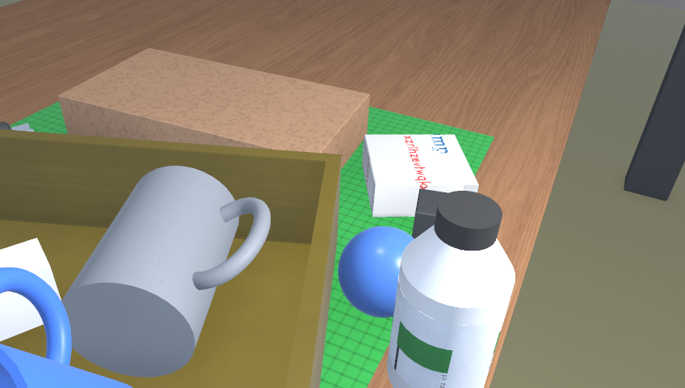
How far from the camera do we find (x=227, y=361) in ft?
1.089

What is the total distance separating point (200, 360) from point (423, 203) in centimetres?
18.8

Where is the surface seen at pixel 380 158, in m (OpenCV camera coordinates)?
(0.031, -0.029, 0.469)

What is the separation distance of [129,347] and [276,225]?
0.452 feet

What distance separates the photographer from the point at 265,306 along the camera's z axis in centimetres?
36.8

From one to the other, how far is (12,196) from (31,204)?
0.046 feet

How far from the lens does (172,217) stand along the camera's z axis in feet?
1.069

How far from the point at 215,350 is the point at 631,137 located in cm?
253.7

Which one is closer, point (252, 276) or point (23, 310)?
point (23, 310)

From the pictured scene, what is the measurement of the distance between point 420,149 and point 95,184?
253mm

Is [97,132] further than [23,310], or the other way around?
[97,132]

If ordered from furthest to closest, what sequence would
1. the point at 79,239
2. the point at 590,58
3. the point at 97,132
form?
the point at 590,58, the point at 97,132, the point at 79,239

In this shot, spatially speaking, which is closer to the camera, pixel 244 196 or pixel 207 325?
pixel 207 325

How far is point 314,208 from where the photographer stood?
0.401m

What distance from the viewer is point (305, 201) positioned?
15.69 inches

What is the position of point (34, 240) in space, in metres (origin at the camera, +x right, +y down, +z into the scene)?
(-0.185, 0.028, 0.346)

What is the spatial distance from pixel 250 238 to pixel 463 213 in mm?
117

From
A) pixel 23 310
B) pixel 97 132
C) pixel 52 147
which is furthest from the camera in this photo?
pixel 97 132

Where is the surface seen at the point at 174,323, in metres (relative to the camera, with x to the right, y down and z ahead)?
(-0.086, 0.066, 0.294)

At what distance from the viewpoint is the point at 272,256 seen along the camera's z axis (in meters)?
0.407

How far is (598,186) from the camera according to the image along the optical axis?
2152 millimetres

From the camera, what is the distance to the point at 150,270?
0.956ft

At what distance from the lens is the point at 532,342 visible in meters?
1.520
